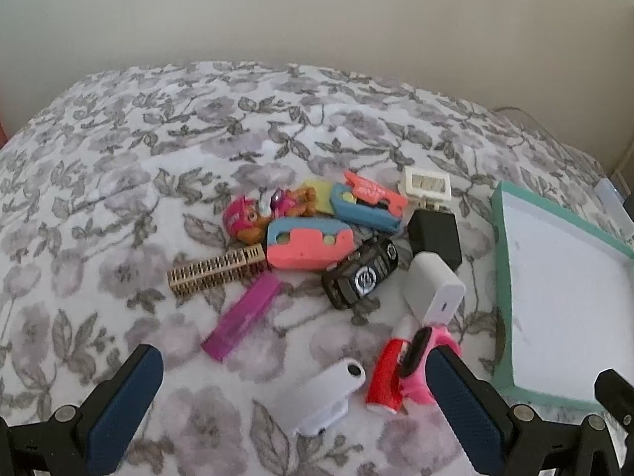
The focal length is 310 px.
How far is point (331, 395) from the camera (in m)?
0.162
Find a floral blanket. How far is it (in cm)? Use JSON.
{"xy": [41, 281], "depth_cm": 24.5}
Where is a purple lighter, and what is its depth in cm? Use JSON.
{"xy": [237, 322], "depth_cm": 22.2}
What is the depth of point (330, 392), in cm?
16.2
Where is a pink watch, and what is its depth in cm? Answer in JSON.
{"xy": [426, 338], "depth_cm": 19.1}
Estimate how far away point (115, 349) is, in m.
0.214
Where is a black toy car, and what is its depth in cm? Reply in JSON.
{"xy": [374, 261], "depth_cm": 22.5}
